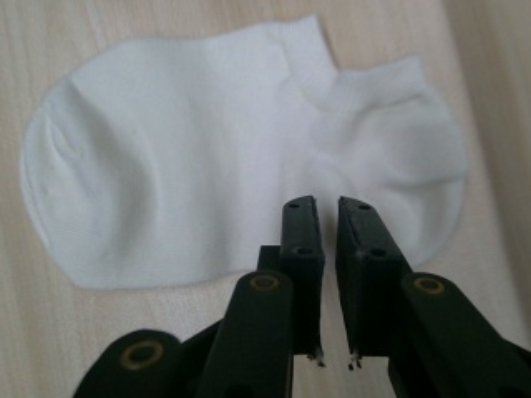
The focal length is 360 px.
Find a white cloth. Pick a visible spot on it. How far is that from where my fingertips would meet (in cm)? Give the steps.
Where the fingertips would meet: pixel (318, 220), depth ≈ 11.2 cm
White cloth: pixel (193, 130), depth ≈ 13.0 cm
Forward = object depth - fingertip depth = 13.0 - 11.2 = 1.8 cm
Right of the fingertips ≈ -4.4 cm
Down from the fingertips ≈ -3.1 cm
Total distance = √(forward² + right² + down²) = √(1.8² + (-4.4)² + (-3.1)²) = 5.7 cm
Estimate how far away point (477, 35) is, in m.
0.130
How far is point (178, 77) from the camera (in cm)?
13.0
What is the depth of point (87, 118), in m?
0.130
